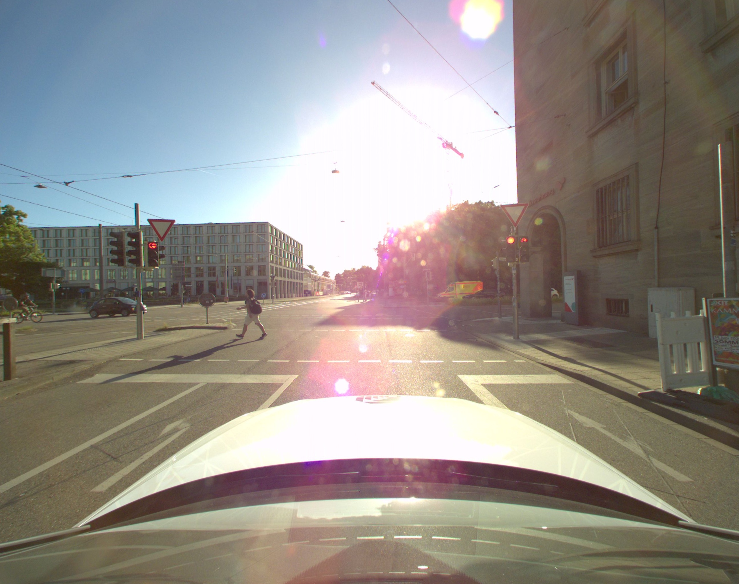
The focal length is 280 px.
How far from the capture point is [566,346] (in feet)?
23.1

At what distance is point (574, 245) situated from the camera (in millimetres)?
10396

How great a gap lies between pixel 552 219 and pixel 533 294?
3807 millimetres

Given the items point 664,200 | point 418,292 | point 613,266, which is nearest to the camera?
point 664,200

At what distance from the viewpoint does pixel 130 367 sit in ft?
19.1

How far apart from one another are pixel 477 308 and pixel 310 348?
1646cm

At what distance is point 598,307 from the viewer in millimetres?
9383

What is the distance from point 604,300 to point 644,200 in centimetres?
314

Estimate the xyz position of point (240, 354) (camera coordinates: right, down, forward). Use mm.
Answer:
(-3375, 1596, 6950)

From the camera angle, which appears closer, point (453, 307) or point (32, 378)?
point (32, 378)

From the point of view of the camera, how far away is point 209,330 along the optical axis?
11019 millimetres

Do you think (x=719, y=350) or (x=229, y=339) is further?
(x=229, y=339)

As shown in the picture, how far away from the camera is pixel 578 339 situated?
773 cm

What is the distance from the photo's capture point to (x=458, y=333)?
33.8 ft

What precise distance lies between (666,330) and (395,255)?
42893mm

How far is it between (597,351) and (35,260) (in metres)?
58.7

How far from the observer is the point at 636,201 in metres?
7.85

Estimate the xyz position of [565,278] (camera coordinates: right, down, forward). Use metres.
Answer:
(7.18, -0.46, 10.40)

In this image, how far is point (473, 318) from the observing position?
50.1 ft

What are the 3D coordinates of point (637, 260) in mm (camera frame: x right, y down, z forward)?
(7521, -837, 7899)

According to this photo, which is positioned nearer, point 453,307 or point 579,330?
point 579,330

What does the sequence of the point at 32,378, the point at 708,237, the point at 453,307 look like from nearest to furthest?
1. the point at 32,378
2. the point at 708,237
3. the point at 453,307

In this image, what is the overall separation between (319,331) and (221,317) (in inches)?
407
